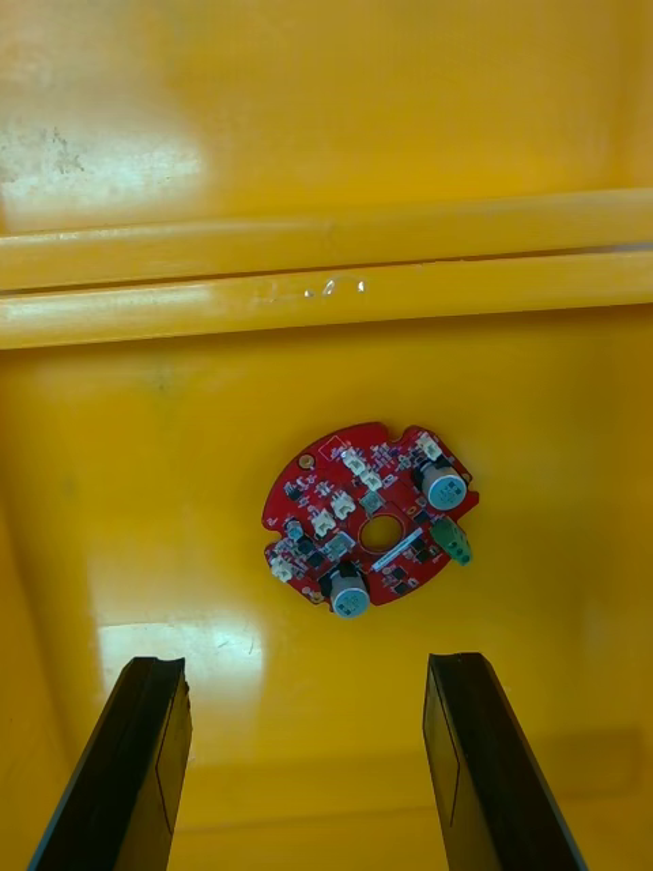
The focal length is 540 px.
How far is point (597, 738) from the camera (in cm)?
27.9
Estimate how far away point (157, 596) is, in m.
0.248
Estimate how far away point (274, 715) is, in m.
0.269
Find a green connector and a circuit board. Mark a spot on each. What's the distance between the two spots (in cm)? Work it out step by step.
Green connector: pixel (445, 534), depth ≈ 23.3 cm
Circuit board: pixel (323, 506), depth ≈ 22.5 cm
Gap in the image plane ≈ 5.5 cm
Depth gap = 23.3 - 22.5 = 0.8 cm
Distance = sqrt(gap in the image plane^2 + depth gap^2) = sqrt(5.5^2 + 0.8^2) = 5.6 cm
